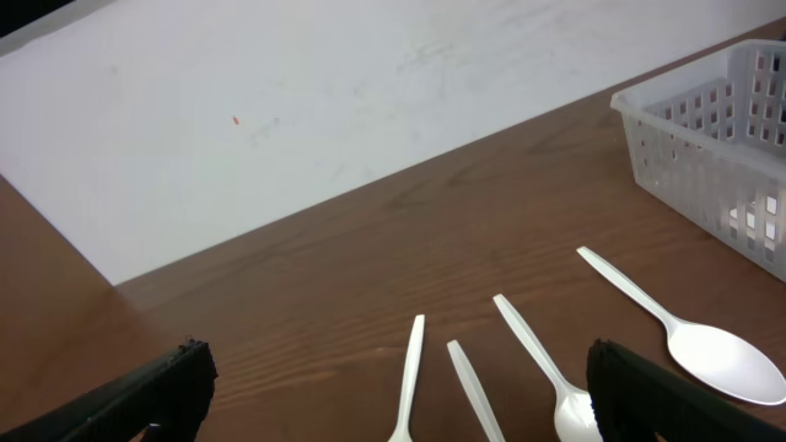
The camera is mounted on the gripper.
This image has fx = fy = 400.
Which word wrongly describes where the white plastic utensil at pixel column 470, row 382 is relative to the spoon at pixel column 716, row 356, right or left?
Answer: right
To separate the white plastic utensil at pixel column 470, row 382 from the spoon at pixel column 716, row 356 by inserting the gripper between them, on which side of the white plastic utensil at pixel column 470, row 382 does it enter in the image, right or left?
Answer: right
